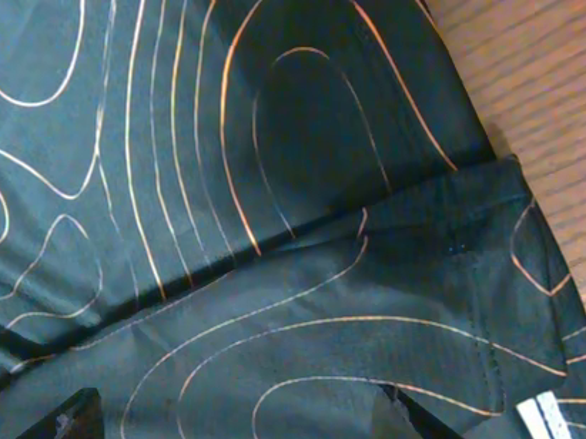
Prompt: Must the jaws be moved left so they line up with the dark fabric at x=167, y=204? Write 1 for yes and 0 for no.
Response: 1

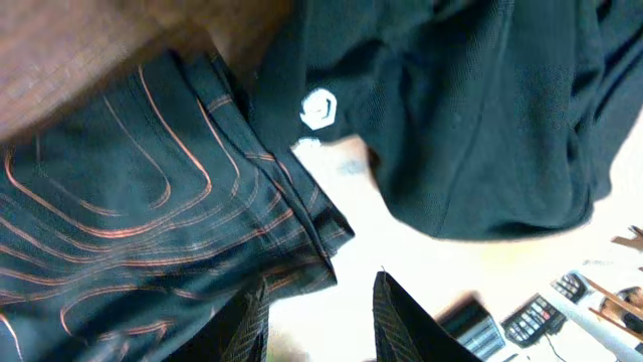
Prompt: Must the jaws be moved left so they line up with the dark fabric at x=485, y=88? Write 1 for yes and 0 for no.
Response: 0

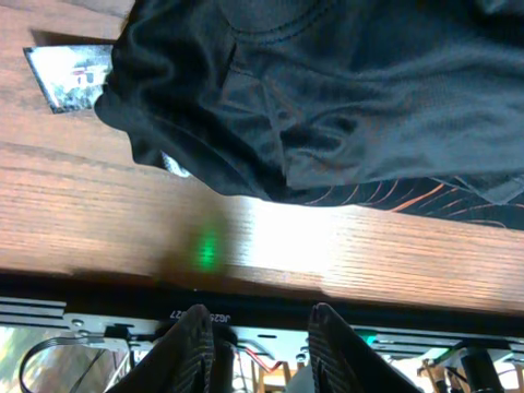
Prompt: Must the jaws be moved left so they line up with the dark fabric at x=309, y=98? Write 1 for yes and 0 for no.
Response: 0

